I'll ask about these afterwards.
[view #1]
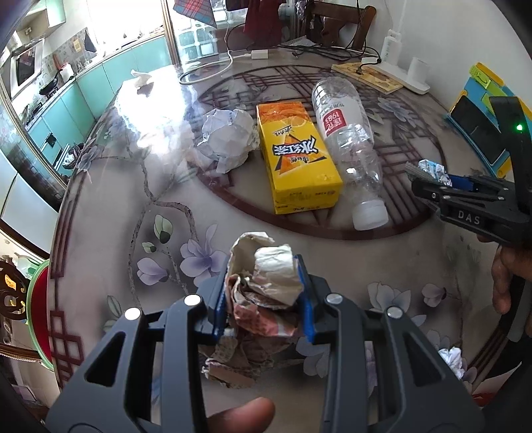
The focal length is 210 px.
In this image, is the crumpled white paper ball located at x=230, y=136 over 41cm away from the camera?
no

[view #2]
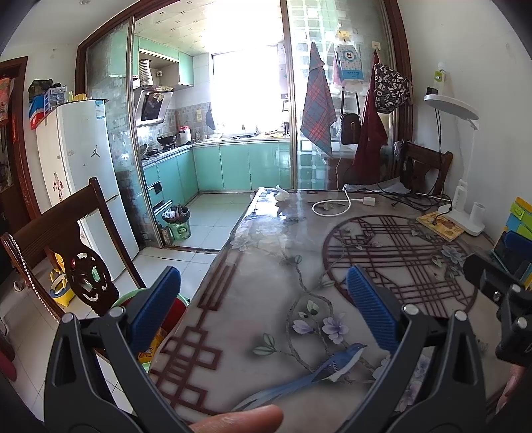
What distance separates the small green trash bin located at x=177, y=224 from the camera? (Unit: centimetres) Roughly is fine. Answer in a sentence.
Along the camera's viewing axis, the small green trash bin located at x=177, y=224 is 182cm out.

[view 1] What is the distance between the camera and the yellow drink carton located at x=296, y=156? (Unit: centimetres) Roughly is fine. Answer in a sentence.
The yellow drink carton located at x=296, y=156 sits 17cm from the camera.

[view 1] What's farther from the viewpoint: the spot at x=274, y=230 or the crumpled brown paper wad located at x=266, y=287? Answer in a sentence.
Of the two, the spot at x=274, y=230 and the crumpled brown paper wad located at x=266, y=287, the farther is the spot at x=274, y=230.

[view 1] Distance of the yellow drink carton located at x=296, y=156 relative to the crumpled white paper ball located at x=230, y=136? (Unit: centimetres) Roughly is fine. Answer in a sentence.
The distance from the crumpled white paper ball located at x=230, y=136 to the yellow drink carton located at x=296, y=156 is 6cm.

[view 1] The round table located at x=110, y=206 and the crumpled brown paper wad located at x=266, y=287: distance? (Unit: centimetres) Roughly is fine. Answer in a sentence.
The round table located at x=110, y=206 and the crumpled brown paper wad located at x=266, y=287 sit about 22cm from each other.

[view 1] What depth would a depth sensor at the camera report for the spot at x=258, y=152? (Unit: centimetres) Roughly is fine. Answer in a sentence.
The z-distance from the camera to the spot at x=258, y=152 is 23cm.

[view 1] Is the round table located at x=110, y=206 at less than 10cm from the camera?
no

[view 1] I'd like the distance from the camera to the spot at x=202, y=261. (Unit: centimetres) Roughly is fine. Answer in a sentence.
The range from the camera to the spot at x=202, y=261 is 16cm.

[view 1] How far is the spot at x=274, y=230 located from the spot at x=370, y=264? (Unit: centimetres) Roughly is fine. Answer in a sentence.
As the crow flies, the spot at x=274, y=230 to the spot at x=370, y=264 is 9cm.

